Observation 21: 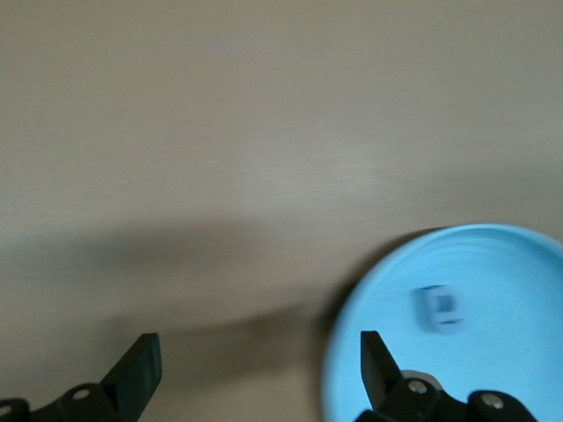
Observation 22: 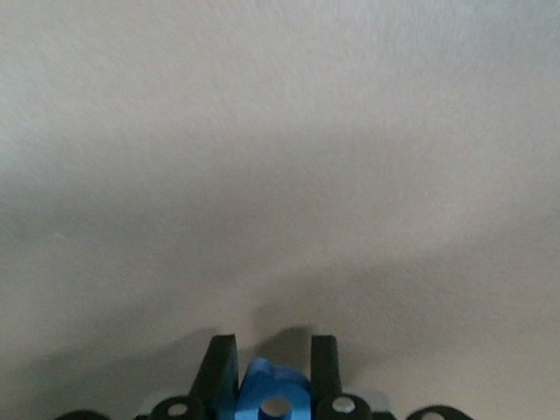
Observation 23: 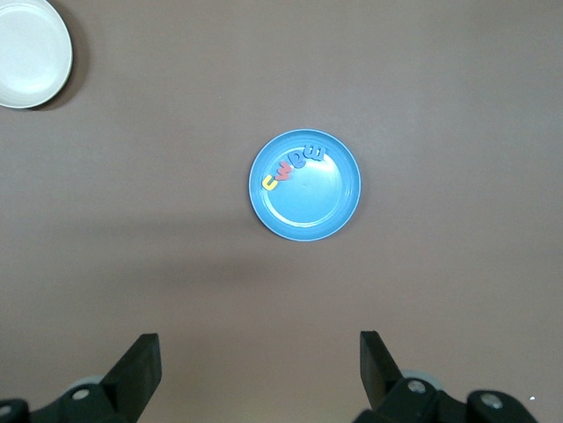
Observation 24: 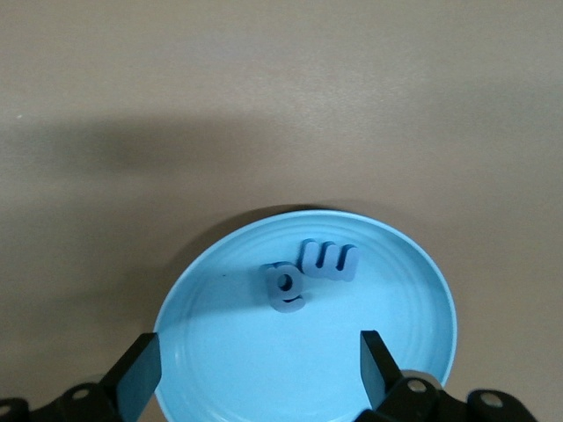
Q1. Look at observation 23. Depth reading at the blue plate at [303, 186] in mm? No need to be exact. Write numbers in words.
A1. six hundred nineteen millimetres

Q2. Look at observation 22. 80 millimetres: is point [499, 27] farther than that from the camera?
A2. yes

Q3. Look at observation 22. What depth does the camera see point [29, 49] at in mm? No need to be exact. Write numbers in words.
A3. one hundred fifty-six millimetres

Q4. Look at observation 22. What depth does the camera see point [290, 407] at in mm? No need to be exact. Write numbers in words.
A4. one hundred fifty millimetres

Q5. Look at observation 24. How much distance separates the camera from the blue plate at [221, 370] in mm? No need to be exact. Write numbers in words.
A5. two hundred twenty-nine millimetres

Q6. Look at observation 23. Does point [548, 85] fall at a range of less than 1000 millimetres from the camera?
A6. yes

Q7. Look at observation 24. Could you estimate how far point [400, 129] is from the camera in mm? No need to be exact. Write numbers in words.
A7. two hundred thirteen millimetres

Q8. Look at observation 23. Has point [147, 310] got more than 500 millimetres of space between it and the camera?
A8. yes

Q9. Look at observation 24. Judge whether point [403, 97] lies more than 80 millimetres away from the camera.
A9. yes

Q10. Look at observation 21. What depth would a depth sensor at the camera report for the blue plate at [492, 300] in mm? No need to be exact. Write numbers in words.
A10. two hundred thirty-three millimetres

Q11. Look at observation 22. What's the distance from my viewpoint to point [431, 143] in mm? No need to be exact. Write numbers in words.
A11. one hundred fifty-nine millimetres

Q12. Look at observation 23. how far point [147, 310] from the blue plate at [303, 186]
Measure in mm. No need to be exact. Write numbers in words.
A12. three hundred eighty-four millimetres

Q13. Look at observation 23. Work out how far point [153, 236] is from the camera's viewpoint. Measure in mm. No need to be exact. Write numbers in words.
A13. six hundred thirty-nine millimetres

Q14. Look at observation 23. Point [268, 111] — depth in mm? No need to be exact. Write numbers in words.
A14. six hundred eleven millimetres

